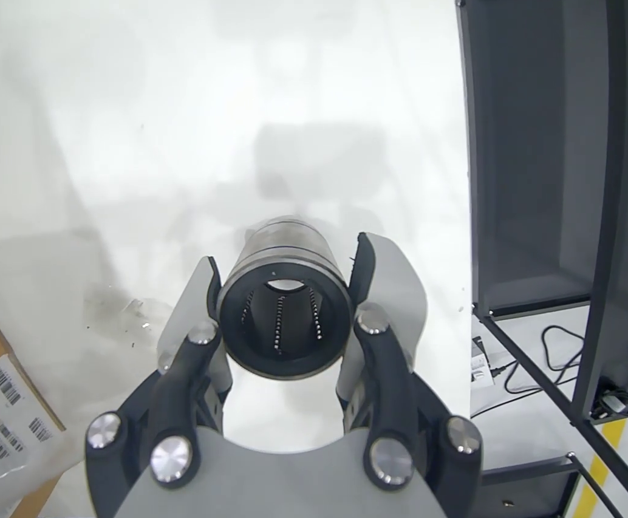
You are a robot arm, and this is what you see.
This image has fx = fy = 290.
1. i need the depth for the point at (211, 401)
8.3 cm
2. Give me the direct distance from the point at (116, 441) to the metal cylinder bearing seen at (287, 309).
8.4 cm
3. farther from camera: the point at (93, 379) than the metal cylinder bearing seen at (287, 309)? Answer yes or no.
yes
